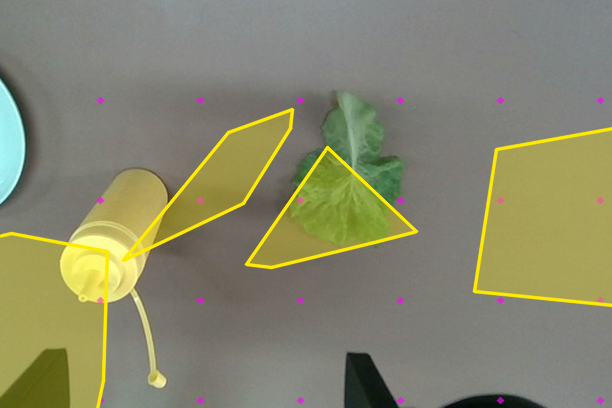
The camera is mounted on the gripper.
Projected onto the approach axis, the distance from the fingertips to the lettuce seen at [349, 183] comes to 32.9 cm.
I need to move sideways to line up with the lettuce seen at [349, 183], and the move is 12.5 cm right.
